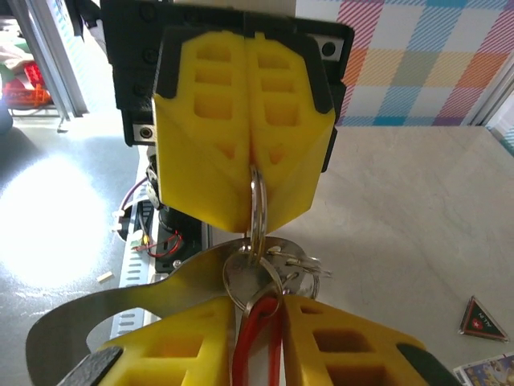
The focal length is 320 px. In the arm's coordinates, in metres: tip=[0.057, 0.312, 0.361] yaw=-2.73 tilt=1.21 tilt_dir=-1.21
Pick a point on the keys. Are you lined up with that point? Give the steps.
Keys: at (250, 281)
Where the gripper would land if lowered vertically: (258, 313)
Gap right in the picture: about -0.003 m
Gap up in the picture: about 0.006 m
Picture right, in the arm's axes = (cos(yaw), sin(yaw)) = (cos(-2.73), sin(-2.73)) = (-0.916, -0.400)
Picture up, in the arm's axes = (-sin(yaw), cos(yaw)) = (0.400, -0.916)
Move = gap right * picture right + gap up * picture up = -0.003 * (-0.916, -0.400) + 0.006 * (0.400, -0.916) = (0.005, -0.004) m
Goal = tip + move = (0.057, 0.312) + (0.005, -0.004) = (0.062, 0.308) m
Length of the move = sqrt(0.005^2 + (-0.004)^2) = 0.006 m
Lined up (within 0.02 m)? 0.006 < 0.02, so yes
